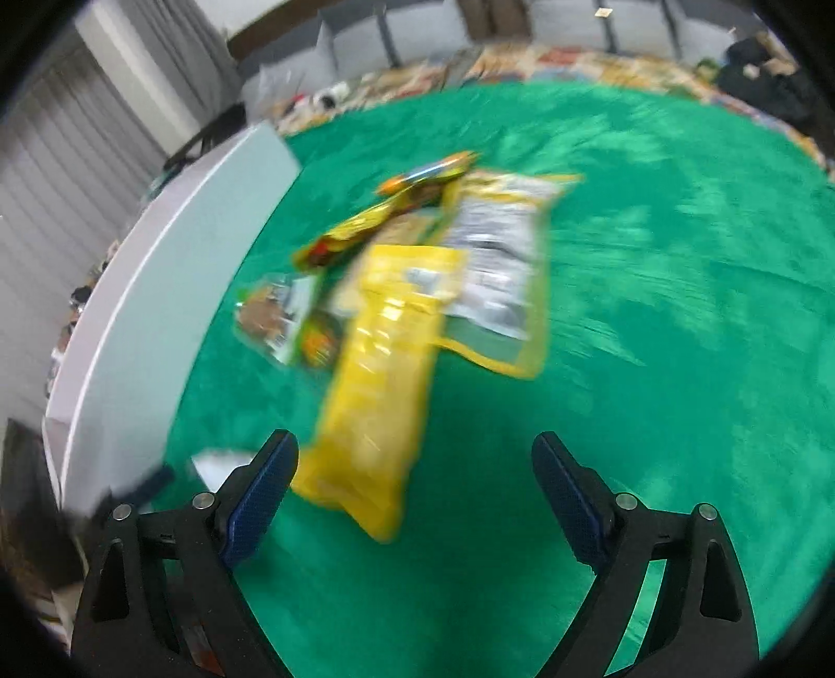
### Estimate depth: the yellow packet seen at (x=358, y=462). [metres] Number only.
0.145

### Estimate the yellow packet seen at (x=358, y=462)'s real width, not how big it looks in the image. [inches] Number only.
2.0

